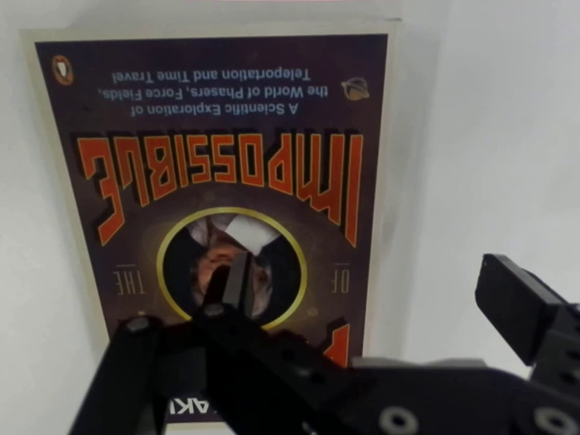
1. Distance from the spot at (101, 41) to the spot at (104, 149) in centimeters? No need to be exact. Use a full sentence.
A straight line from the spot at (104, 149) to the spot at (101, 41) would be 4 centimeters long.
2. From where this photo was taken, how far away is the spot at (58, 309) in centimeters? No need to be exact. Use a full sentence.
Along the camera's viewing axis, the spot at (58, 309) is 22 centimeters out.
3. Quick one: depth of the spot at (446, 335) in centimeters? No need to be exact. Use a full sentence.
Along the camera's viewing axis, the spot at (446, 335) is 21 centimeters out.
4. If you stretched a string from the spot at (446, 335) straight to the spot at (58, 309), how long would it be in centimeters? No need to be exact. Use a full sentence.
The actual distance between the spot at (446, 335) and the spot at (58, 309) is close to 20 centimeters.
